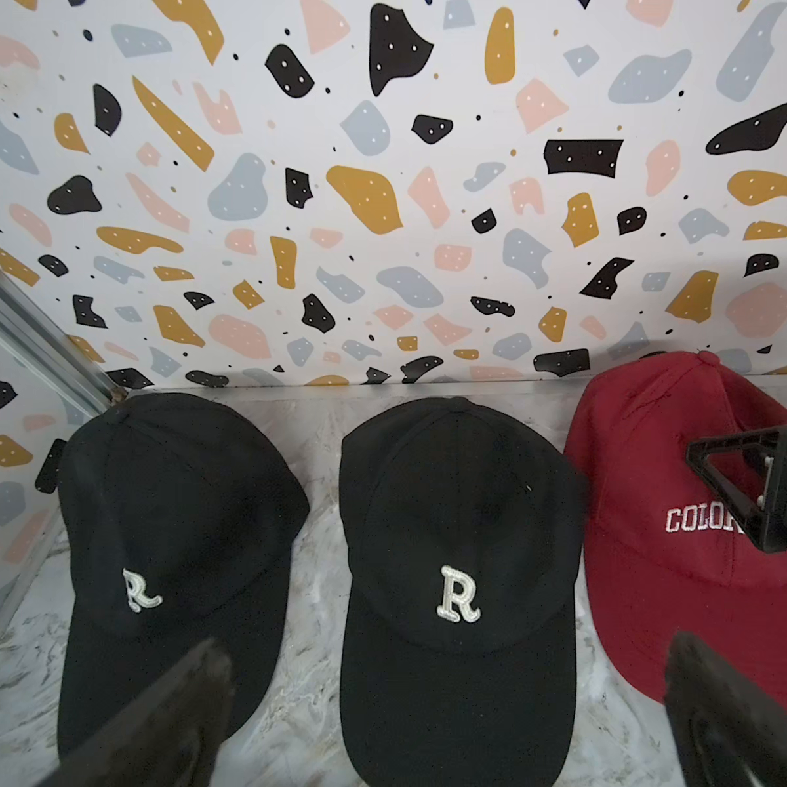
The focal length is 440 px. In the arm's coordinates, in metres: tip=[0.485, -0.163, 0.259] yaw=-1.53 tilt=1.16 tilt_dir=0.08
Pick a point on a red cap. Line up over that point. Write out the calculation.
Red cap: at (676, 572)
Where the gripper would land: (477, 745)
Error right in the image ≈ 0.140 m
Error up in the image ≈ 0.086 m
Image right, in the arm's axes = (cos(yaw), sin(yaw)) = (cos(-1.53), sin(-1.53)) = (0.041, -0.999)
Image up, in the arm's axes = (-sin(yaw), cos(yaw)) = (0.999, 0.041)
Move = error right × image right + error up × image up = 0.140 × (0.041, -0.999) + 0.086 × (0.999, 0.041) = (0.092, -0.136) m
New position = tip + move = (0.485, -0.163) + (0.092, -0.136) = (0.577, -0.299) m
Distance to move = √(0.092² + (-0.136)²) = 0.164 m
Lined up before the move (within 0.02 m)? 0.164 ≥ 0.02, so no
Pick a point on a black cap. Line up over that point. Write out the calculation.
Black cap: at (182, 496)
Where the gripper would land: (477, 745)
Error right in the image ≈ -0.198 m
Error up in the image ≈ 0.130 m
Image right, in the arm's axes = (cos(yaw), sin(yaw)) = (cos(-1.53), sin(-1.53)) = (0.041, -0.999)
Image up, in the arm's axes = (-sin(yaw), cos(yaw)) = (0.999, 0.041)
Move = error right × image right + error up × image up = -0.198 × (0.041, -0.999) + 0.130 × (0.999, 0.041) = (0.122, 0.203) m
New position = tip + move = (0.485, -0.163) + (0.122, 0.203) = (0.607, 0.040) m
Distance to move = √(0.122² + 0.203²) = 0.237 m
Lined up before the move (within 0.02 m)? 0.237 ≥ 0.02, so no
